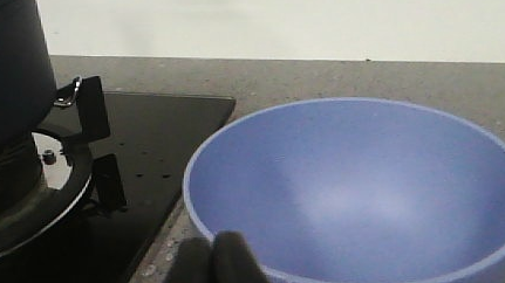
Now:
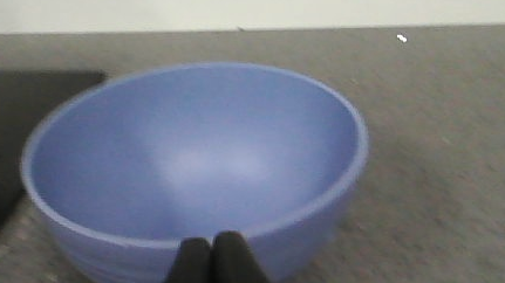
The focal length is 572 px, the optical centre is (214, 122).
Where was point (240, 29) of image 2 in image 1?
[368, 60]
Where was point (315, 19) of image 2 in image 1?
[450, 53]
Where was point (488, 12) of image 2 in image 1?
out of view
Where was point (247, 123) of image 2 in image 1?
[395, 164]
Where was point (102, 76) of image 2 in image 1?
[233, 103]
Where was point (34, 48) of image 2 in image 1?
[165, 71]
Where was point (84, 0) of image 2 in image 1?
[214, 27]
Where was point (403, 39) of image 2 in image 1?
out of view
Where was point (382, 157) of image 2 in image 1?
out of view
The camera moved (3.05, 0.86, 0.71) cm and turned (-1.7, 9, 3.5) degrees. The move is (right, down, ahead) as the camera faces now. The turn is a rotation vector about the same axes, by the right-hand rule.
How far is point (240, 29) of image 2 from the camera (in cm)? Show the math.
In image 1: (368, 60)
Lens distortion: small
With the camera's turn undone = (368, 60) rotated by (1.7, -9, -3.5) degrees = (271, 38)
Shift in x = 271 - 240 = 31 px
Pixels from centre = 271 - 214 = 57 px
Depth = (focal length · move right - pixels from centre · move ahead) / shift = (572 · 3.05 - 57 · 0.71) / 31 = (1744.6 - 40.47) / 31 = 1704.13 / 31 = 55.0 cm
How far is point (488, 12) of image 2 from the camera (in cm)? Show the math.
In image 1: out of view, so can't triangulate
Depth by eye ≈ 54.4 cm
